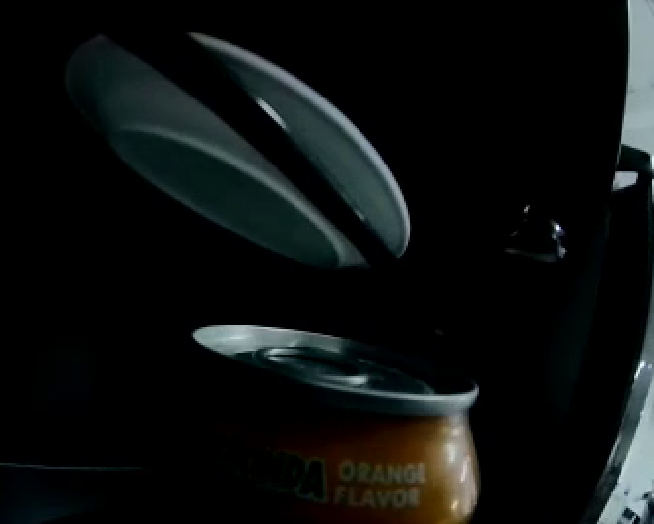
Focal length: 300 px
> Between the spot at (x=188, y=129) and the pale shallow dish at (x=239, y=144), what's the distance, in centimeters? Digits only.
1.7
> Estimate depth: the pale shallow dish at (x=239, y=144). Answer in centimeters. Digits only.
9.3
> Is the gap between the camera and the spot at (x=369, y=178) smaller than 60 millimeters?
no
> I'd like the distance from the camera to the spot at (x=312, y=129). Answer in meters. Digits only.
0.091
